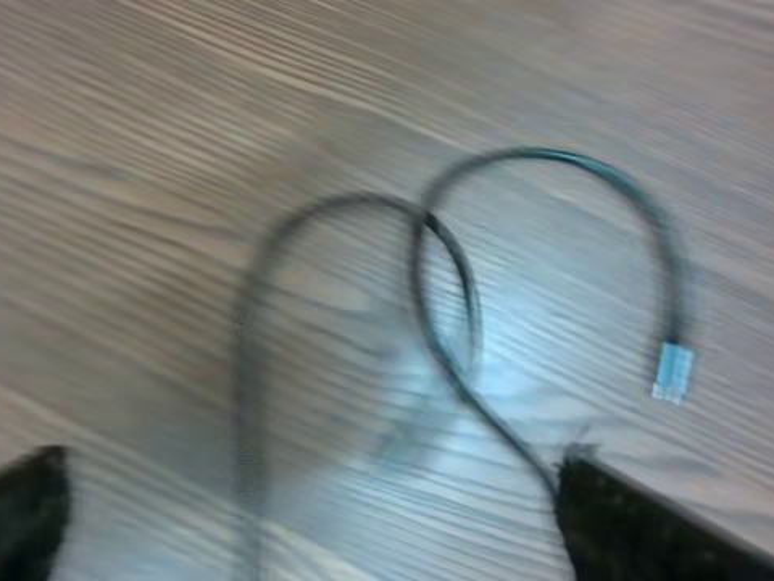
side shift to align with the silver-tipped plug (inches; count left as positive)	-7.2
the silver-tipped plug forward separation from fingertips along the approach axis (inches)	6.0
